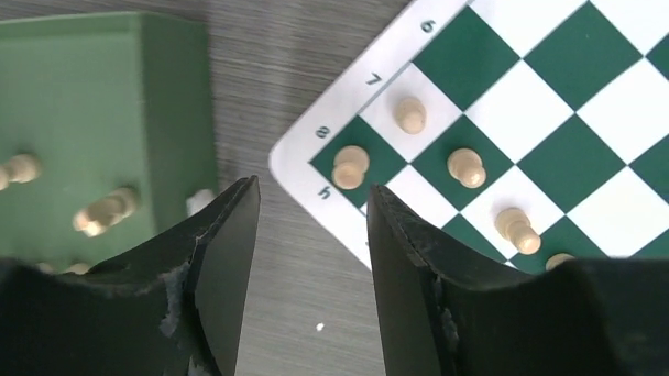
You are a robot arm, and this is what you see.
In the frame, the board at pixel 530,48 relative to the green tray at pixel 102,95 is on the right.
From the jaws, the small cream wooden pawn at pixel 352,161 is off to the right as seen in the photo.
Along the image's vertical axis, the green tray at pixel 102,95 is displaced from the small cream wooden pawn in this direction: up.
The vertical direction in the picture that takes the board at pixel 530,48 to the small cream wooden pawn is down.
